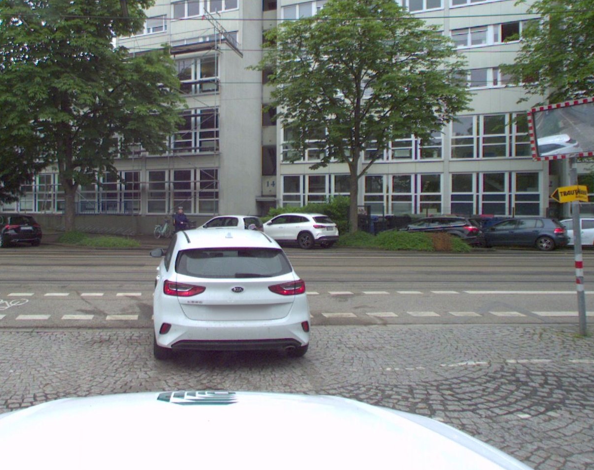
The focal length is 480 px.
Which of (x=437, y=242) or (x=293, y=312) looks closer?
(x=293, y=312)

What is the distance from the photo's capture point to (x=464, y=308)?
9.13m

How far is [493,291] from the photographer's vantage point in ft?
35.7

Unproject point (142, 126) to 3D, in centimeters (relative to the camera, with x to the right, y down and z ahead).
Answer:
(-654, -453, 1911)

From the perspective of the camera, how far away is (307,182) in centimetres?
3501

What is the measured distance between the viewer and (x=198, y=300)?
16.3 feet

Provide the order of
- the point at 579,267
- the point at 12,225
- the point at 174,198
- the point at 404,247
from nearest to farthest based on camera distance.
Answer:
1. the point at 579,267
2. the point at 12,225
3. the point at 404,247
4. the point at 174,198

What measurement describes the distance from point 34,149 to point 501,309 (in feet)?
78.8

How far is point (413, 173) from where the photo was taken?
1387 inches

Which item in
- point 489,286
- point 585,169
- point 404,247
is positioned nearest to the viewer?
point 489,286

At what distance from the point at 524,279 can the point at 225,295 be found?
398 inches

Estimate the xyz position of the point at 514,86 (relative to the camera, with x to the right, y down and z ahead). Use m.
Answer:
(13.18, -9.33, 33.70)

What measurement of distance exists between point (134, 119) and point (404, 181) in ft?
81.1

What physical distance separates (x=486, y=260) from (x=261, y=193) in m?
21.2

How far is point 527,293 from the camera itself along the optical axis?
35.8 ft

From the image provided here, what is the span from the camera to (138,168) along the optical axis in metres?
30.0

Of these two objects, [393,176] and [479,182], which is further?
[393,176]

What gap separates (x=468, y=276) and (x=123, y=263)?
9241 millimetres

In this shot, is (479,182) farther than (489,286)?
Yes

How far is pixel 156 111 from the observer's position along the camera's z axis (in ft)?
66.8

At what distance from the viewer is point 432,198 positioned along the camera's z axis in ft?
115

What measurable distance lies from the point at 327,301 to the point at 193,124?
22740 millimetres

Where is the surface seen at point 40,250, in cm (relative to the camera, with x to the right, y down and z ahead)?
(-1028, 66, 1757)
